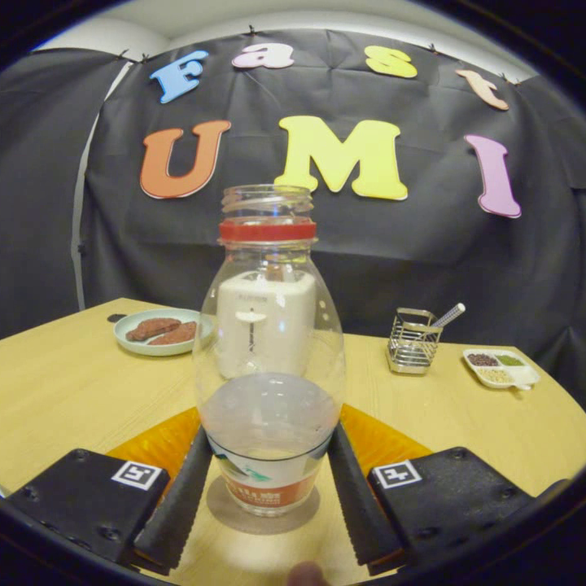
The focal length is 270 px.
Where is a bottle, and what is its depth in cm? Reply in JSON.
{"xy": [270, 359], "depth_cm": 8.9}
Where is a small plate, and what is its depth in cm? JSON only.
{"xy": [183, 314], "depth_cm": 58.4}
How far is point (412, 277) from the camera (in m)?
0.590
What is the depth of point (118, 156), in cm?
75.9
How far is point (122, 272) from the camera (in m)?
0.827
